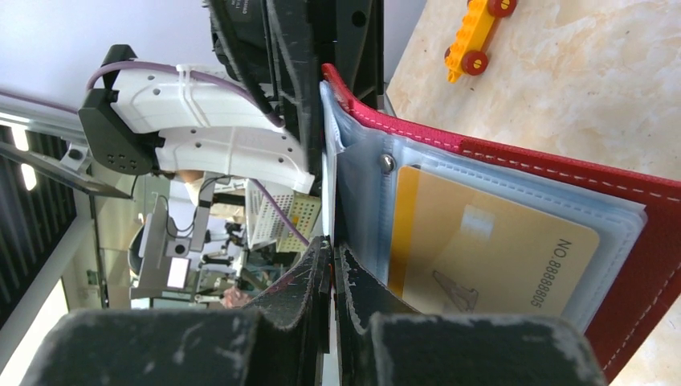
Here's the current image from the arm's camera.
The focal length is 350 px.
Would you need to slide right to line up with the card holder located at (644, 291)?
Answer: yes
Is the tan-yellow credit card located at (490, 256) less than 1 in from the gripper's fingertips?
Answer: no
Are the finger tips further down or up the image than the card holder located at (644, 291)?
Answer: up
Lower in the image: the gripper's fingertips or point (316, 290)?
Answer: point (316, 290)
